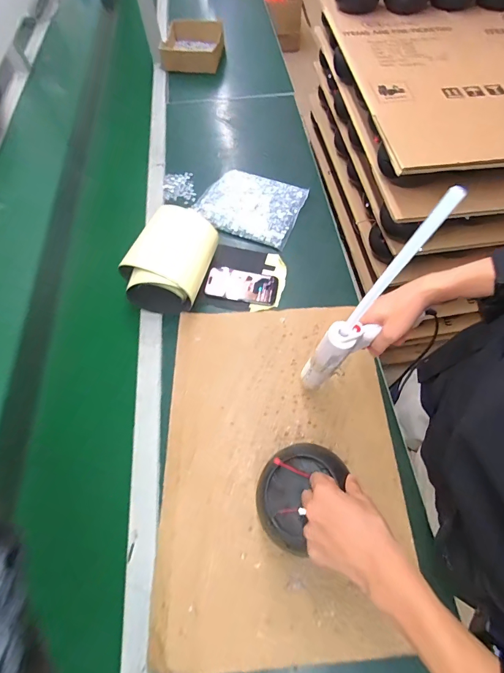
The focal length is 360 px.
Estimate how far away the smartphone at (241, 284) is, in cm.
75.2
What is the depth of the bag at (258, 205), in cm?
86.4
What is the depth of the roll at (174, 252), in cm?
71.5
